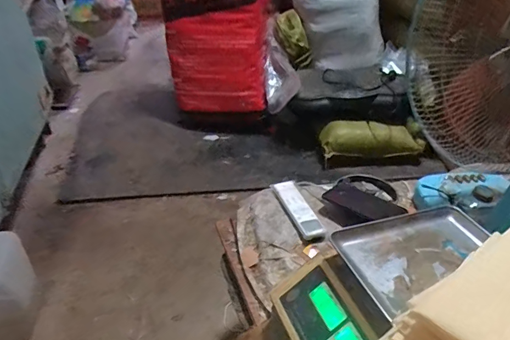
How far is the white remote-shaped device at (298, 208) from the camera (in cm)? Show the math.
Edge pixels: (282, 182), (317, 241)
Actual span ≈ 13.7 cm
Span in the image = √((317 − 282)² + (241 − 182)²) = 69 px
Focal length ≈ 410 px
Depth = focal length × actual span / span in the image = 410 × 13.7 / 69 = 81.4 cm
